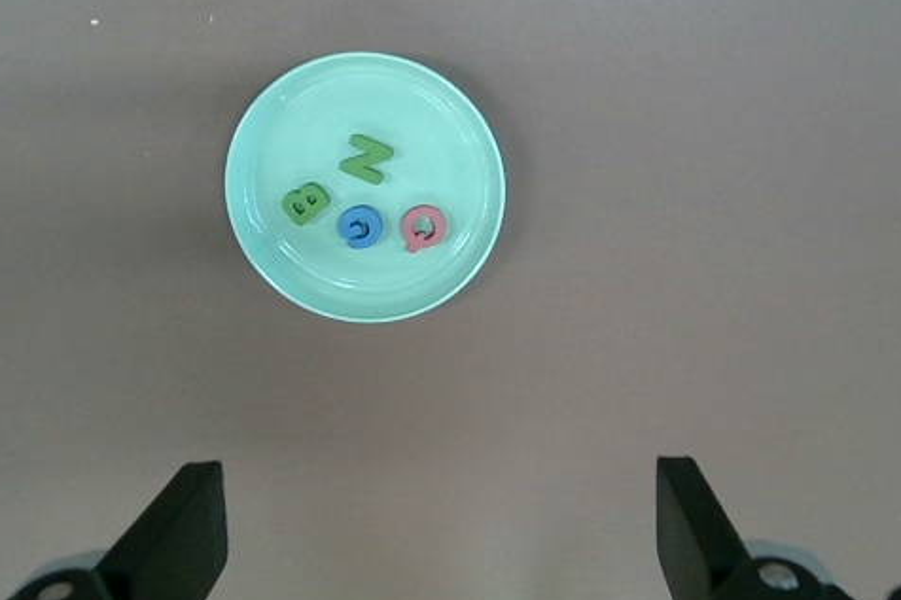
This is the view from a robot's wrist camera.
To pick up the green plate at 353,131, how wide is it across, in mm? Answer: approximately 198 mm
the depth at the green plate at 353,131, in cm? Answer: approximately 53 cm
